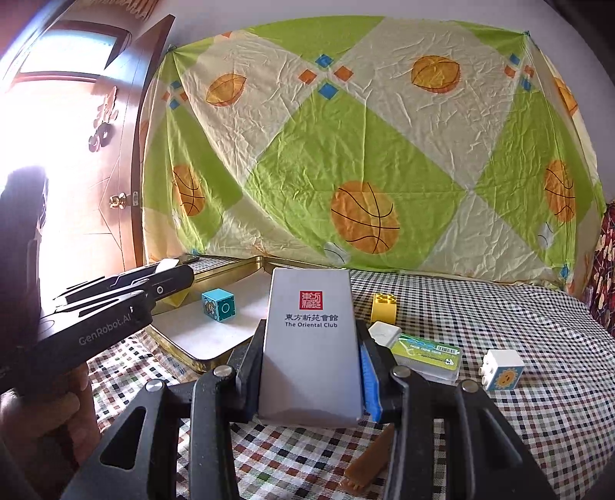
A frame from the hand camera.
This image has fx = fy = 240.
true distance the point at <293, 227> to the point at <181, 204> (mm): 366
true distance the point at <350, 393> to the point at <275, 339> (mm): 39
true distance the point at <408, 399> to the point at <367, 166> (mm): 492
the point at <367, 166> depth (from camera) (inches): 18.6
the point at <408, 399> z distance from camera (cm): 6.2
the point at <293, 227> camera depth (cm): 57.3
